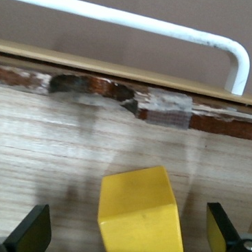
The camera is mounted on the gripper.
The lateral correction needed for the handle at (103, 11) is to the left.
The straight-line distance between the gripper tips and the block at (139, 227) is 1.3 cm.
